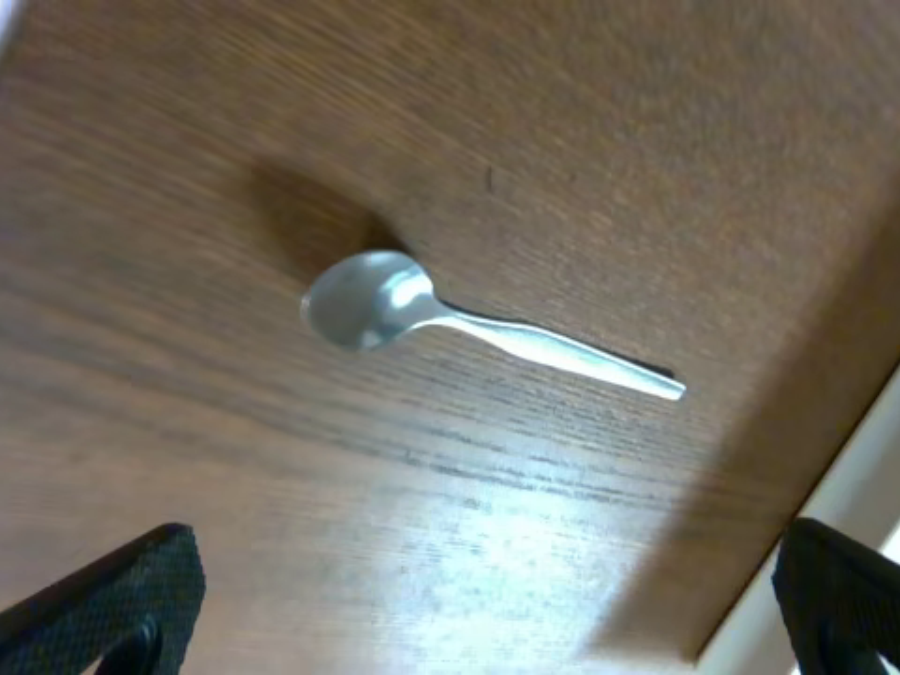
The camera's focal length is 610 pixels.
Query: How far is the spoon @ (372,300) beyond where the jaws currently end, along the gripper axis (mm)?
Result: ~74 millimeters
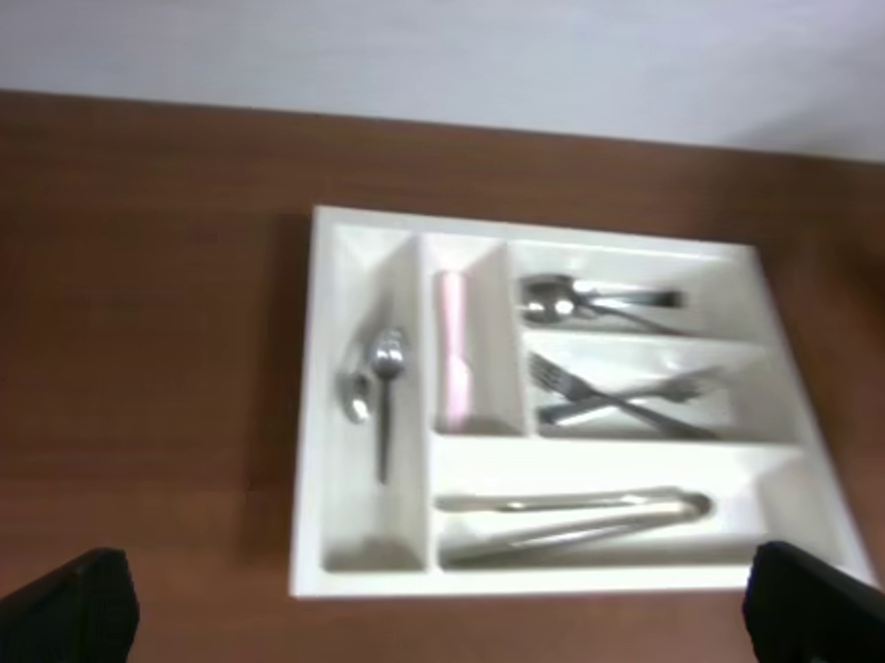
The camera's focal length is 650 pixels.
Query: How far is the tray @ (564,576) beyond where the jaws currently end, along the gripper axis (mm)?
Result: ~268 millimeters
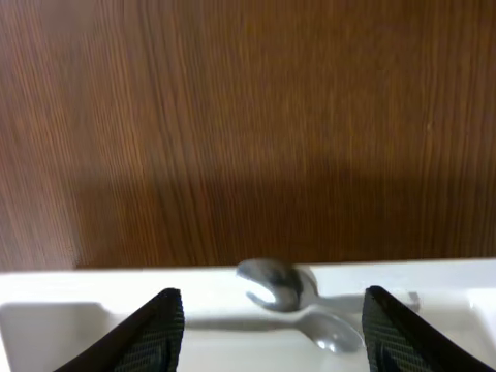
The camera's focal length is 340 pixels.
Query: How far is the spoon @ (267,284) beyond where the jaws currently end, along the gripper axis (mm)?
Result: ~63 millimeters
